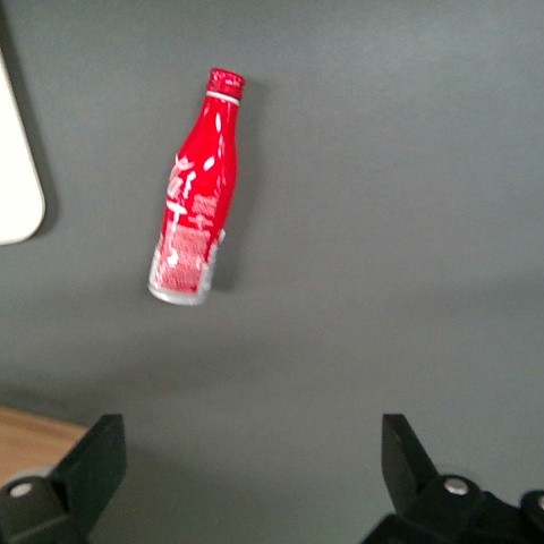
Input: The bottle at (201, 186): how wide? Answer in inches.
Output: 2.0in
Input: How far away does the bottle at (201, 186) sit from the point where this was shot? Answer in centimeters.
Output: 33.0cm
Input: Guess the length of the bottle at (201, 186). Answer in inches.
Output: 7.2in
